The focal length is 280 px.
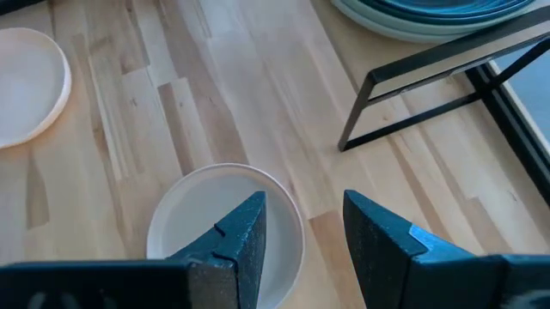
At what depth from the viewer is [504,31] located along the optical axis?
19.6 centimetres

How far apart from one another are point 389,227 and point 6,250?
482 mm

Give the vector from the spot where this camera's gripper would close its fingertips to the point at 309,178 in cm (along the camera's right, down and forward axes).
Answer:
(2.7, 1.2, 24.8)

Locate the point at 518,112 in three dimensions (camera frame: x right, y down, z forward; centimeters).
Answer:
(29.9, -5.4, 34.6)

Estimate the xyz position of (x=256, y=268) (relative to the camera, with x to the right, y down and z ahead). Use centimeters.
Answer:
(-0.7, 3.3, 8.2)

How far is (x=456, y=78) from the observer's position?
1.246 feet

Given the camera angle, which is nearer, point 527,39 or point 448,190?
point 527,39

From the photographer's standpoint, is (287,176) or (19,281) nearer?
(19,281)

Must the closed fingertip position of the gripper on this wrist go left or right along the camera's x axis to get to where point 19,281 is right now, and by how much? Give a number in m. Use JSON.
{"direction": "left", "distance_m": 0.044}

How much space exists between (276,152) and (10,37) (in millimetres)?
443

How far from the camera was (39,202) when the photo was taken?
1.205 ft

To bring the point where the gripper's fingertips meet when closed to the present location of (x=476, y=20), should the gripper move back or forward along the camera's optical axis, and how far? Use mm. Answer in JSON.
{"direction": "forward", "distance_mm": 79}

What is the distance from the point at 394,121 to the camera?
37.0 centimetres

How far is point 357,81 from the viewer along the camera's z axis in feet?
0.74

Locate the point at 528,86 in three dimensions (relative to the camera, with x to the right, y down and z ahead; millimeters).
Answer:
(342, -95, 379)

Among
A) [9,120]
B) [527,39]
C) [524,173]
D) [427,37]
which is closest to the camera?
[427,37]

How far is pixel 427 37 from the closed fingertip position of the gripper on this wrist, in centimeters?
16.8

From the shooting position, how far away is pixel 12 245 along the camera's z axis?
1.165 ft

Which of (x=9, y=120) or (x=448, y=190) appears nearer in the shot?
(x=448, y=190)

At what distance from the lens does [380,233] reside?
0.243 feet

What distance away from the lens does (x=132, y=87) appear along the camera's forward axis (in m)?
0.40

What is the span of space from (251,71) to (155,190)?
20.9 cm

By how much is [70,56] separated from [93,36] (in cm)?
4.5

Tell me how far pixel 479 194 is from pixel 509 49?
18.5 cm

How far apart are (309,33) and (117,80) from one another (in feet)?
0.96

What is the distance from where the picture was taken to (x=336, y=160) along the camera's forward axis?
0.36 metres

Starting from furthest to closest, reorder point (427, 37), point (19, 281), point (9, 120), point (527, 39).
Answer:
point (9, 120) > point (527, 39) > point (427, 37) > point (19, 281)
